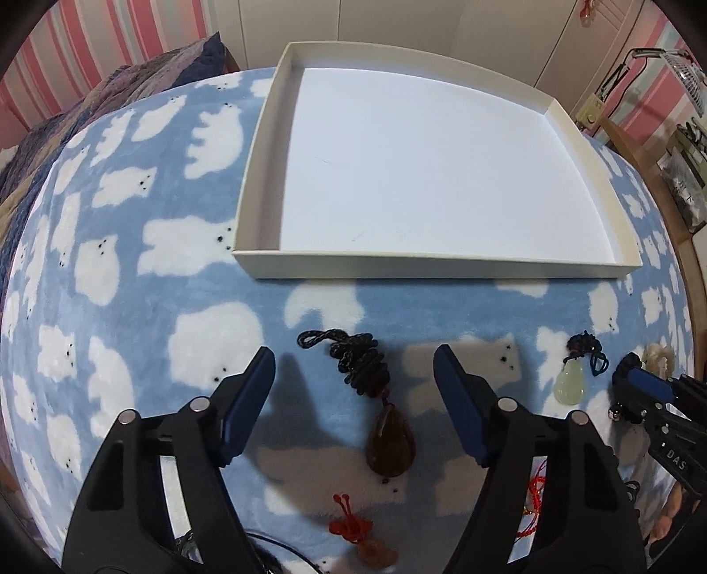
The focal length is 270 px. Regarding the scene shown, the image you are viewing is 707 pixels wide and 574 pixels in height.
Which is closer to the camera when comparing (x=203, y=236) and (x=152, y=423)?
(x=152, y=423)

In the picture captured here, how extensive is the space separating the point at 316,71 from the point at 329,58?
21mm

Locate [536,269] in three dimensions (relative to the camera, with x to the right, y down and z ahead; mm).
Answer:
(113, -8, 141)

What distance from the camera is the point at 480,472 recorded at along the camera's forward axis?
117mm

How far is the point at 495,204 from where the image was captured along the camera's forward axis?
7.05 inches

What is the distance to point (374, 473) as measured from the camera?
11.5 cm

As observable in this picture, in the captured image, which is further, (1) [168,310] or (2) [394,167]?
(2) [394,167]

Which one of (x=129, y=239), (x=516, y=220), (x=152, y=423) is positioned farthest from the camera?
(x=516, y=220)

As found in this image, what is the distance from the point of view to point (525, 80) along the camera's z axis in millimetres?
706

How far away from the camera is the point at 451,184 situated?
0.589 ft

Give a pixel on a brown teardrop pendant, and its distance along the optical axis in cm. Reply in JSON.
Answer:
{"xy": [391, 446], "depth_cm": 11.3}

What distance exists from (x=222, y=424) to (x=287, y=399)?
0.06 m

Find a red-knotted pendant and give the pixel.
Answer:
(354, 526)

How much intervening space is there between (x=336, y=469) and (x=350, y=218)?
14.1cm

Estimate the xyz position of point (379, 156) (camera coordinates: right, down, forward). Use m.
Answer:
(0.019, -0.091, 0.181)

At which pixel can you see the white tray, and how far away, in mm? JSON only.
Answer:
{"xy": [442, 265], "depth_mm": 130}

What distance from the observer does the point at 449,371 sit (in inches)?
3.70

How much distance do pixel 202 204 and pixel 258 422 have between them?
138 millimetres

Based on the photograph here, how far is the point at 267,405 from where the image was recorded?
4.83 inches

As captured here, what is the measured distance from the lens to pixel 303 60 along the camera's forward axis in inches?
8.13
